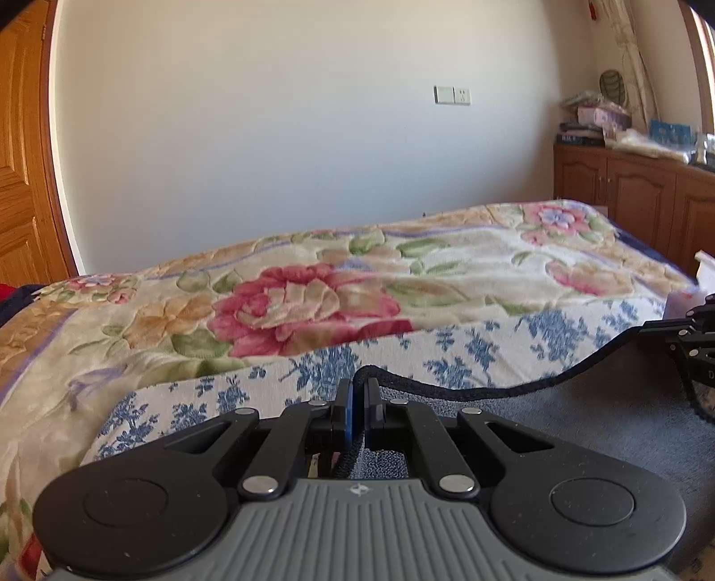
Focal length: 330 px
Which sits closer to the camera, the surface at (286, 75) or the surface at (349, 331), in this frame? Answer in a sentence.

Between the surface at (286, 75) and the surface at (349, 331), the lens is nearest to the surface at (349, 331).

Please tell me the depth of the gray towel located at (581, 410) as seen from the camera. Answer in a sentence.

The gray towel located at (581, 410) lies at roughly 7.5 inches from the camera.

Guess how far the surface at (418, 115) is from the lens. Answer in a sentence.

In this image, the depth of the surface at (418, 115) is roughly 49.9 inches.

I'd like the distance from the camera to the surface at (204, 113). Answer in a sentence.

The picture puts the surface at (204, 113) at a depth of 43.9 inches.

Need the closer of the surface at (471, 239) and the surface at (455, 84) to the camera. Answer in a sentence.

Of the surface at (471, 239) and the surface at (455, 84), the lower depth value goes to the surface at (471, 239).

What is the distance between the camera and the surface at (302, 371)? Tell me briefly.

The surface at (302, 371) is at a depth of 11.4 inches.

